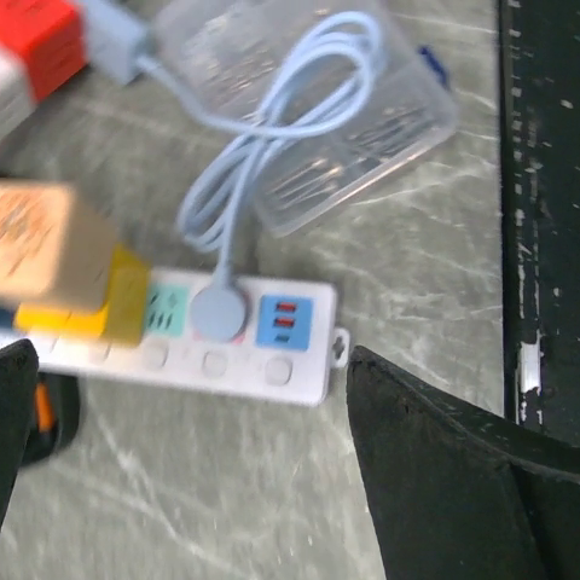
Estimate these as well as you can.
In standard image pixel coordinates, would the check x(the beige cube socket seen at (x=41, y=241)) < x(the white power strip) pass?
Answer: yes
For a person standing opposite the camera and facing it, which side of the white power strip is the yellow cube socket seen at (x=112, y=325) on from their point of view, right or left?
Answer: right
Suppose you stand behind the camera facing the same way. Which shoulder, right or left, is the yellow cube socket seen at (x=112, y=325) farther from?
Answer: right
